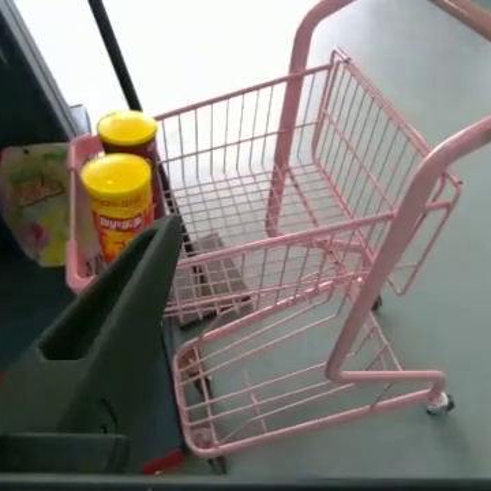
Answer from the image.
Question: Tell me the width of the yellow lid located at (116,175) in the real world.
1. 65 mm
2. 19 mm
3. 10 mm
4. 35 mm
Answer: 1

